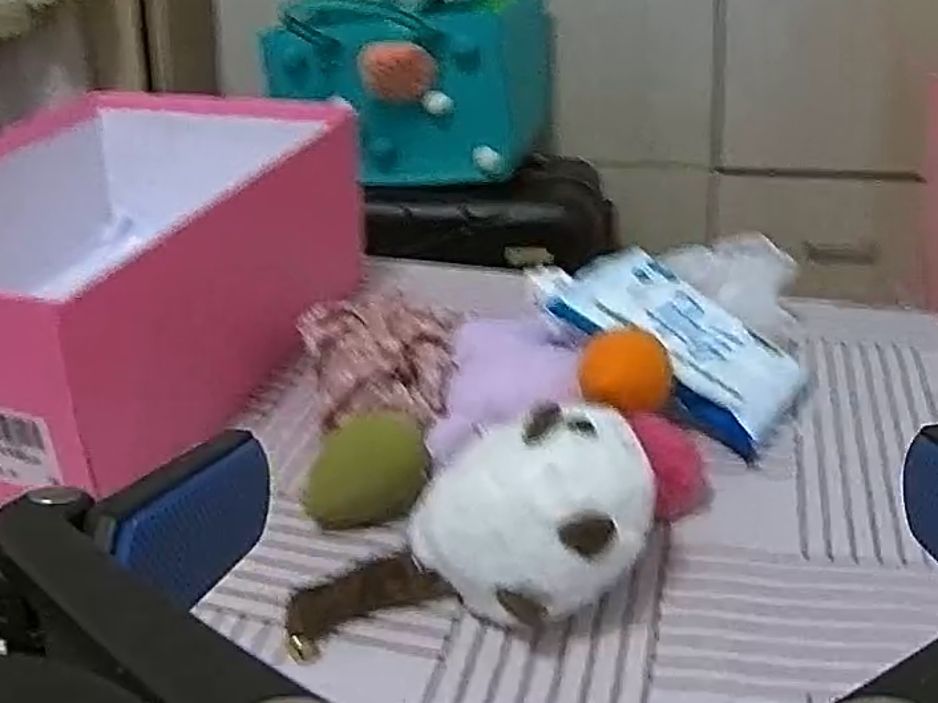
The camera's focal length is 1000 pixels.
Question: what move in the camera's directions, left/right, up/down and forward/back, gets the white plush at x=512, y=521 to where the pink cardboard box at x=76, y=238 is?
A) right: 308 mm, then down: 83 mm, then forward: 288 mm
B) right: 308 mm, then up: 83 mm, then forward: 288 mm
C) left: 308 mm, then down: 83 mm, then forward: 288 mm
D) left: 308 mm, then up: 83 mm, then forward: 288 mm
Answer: D

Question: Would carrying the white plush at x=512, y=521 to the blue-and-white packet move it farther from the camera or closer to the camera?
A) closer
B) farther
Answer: B

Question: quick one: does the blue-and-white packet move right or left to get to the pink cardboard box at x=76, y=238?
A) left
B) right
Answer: A

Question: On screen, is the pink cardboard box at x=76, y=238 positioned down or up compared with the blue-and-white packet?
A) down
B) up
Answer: B

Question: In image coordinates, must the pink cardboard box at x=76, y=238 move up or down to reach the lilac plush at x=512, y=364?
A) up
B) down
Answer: B

